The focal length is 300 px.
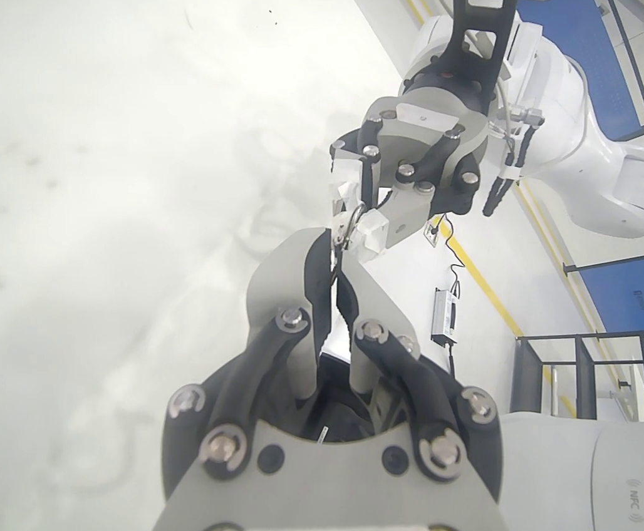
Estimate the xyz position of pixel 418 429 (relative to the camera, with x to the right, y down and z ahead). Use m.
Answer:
(0.022, 0.037, 0.067)

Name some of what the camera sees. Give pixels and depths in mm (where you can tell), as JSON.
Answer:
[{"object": "small key", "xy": [341, 237], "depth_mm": 143}, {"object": "thin wire ring", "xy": [354, 216]}]

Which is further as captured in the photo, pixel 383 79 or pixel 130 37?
pixel 383 79

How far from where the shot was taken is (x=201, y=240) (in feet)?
0.80

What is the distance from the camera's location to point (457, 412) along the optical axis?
74 mm

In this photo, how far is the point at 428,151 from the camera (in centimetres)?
15.9

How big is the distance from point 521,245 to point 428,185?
3.25 metres

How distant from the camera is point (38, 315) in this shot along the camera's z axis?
17.3cm

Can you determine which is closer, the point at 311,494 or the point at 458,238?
the point at 311,494

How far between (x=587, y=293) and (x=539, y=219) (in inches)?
56.82

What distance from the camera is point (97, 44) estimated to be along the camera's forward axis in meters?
0.21

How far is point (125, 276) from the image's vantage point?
206 millimetres

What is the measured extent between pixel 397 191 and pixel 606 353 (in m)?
6.37

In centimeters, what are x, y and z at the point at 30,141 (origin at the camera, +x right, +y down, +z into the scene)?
(-18.4, -7.7, 18.1)

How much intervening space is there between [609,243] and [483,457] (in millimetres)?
4619

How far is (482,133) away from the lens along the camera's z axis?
15.8 cm

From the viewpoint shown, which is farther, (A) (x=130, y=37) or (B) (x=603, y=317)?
(B) (x=603, y=317)

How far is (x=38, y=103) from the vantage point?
0.610 ft
